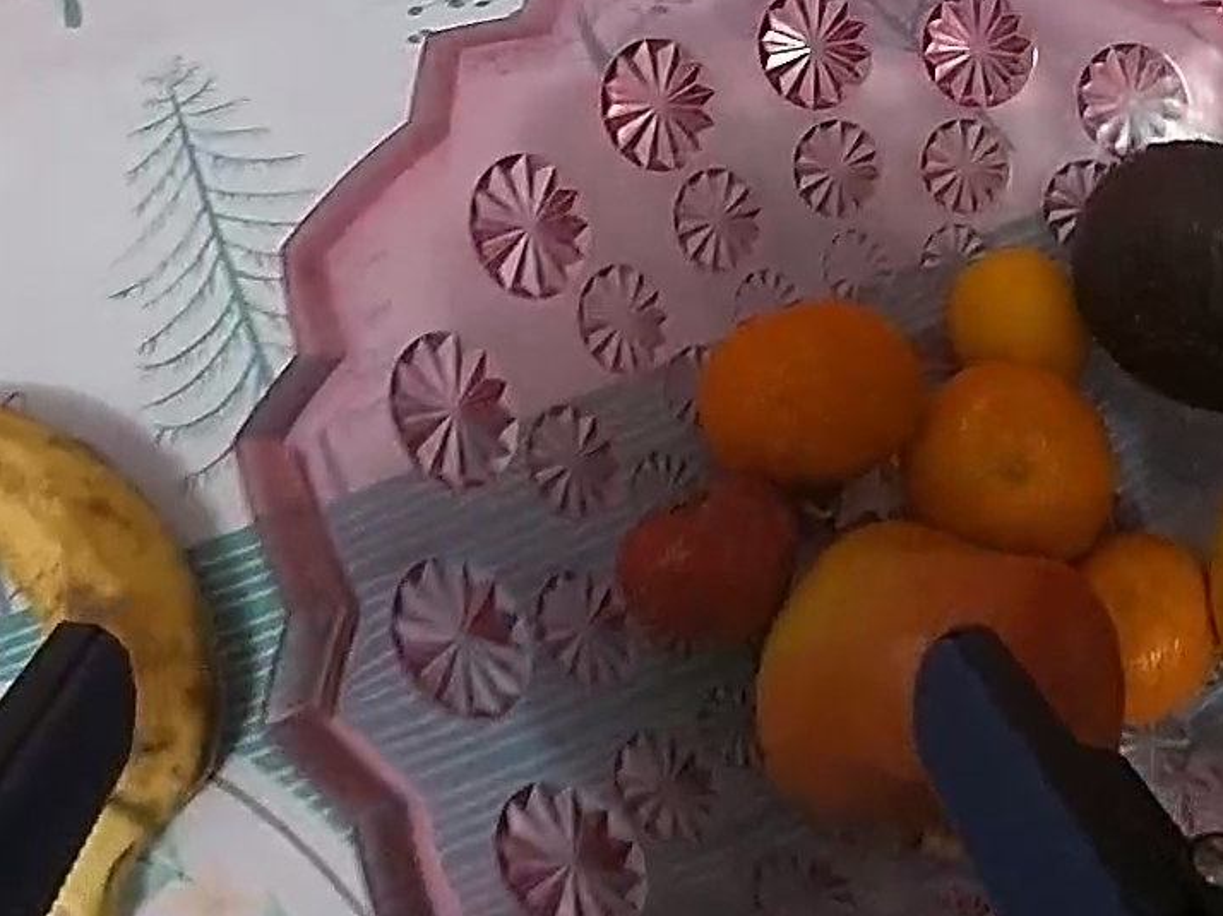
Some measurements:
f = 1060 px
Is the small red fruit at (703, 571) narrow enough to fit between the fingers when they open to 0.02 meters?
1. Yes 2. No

2

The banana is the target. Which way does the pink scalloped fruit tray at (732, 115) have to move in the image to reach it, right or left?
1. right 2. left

2

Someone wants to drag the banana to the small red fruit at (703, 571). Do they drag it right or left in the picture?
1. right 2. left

1

